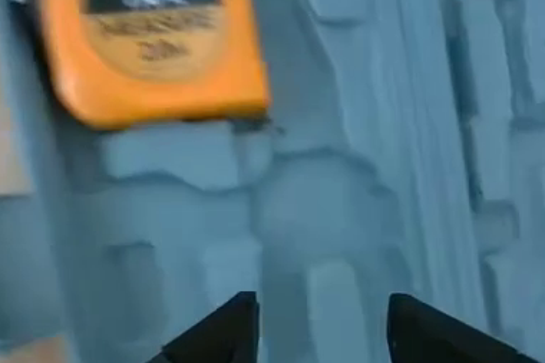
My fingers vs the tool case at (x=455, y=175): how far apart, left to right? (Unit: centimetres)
right: 5.0 cm

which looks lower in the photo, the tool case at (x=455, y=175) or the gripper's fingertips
the gripper's fingertips

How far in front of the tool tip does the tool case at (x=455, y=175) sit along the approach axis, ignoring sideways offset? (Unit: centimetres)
7.1 cm

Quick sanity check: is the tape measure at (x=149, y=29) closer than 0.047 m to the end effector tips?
no

